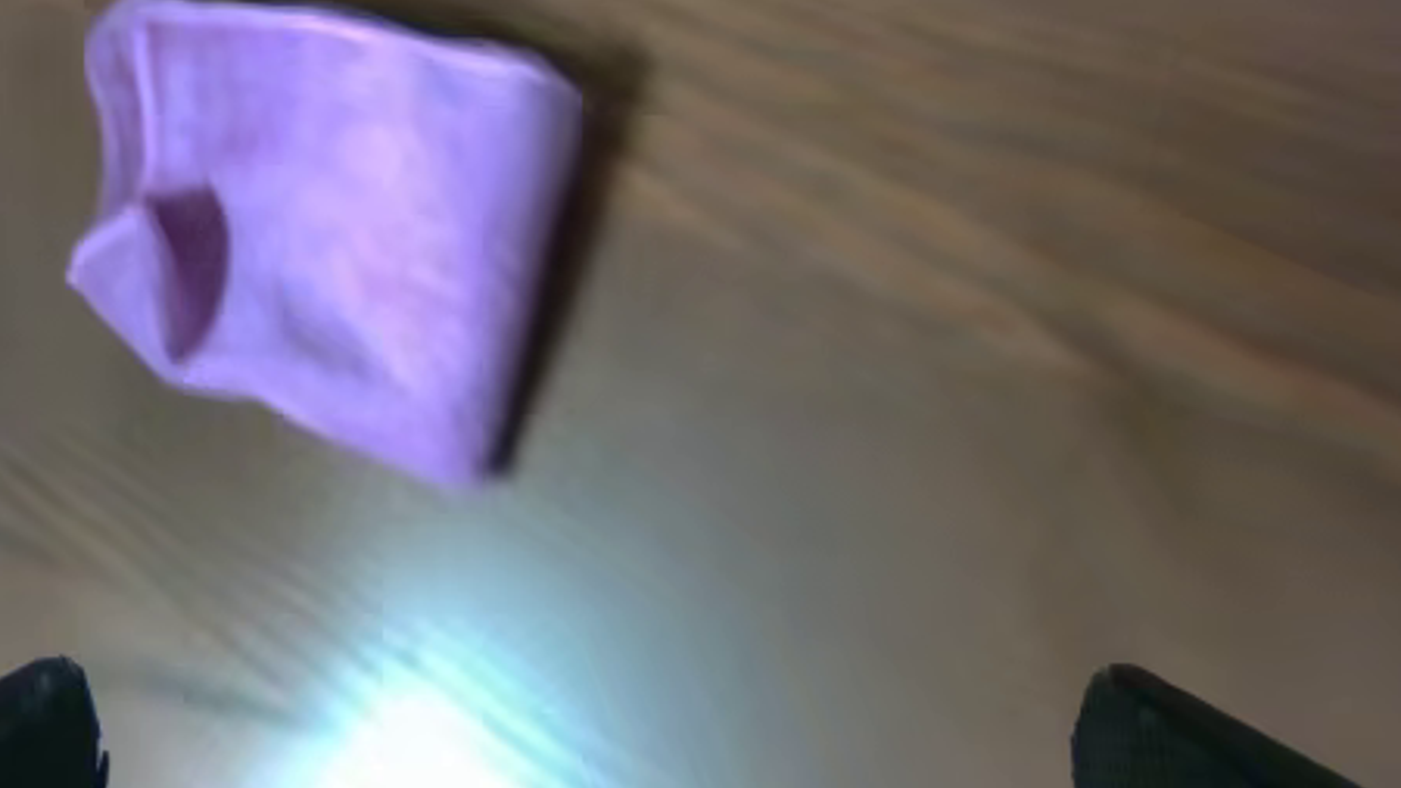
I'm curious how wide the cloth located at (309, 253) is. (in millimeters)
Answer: roughly 110 millimeters
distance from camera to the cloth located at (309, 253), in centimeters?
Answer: roughly 30 centimeters
